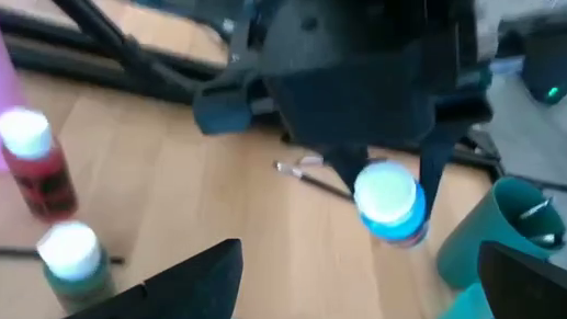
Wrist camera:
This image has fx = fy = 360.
(1) Swinging the camera to the left, is the blue bottle at (389, 193) lost from view later or earlier than the middle of the current shot?
Solution: earlier
(2) If you packed items into a bag while scanning the picture left to right, would the blue bottle at (389, 193) go in after the white cap at (67, 247)?
Solution: yes
(3) To push the white cap at (67, 247) off the farther of the photo's left and right edges, which side of it do I poke, left or right?
Solution: left
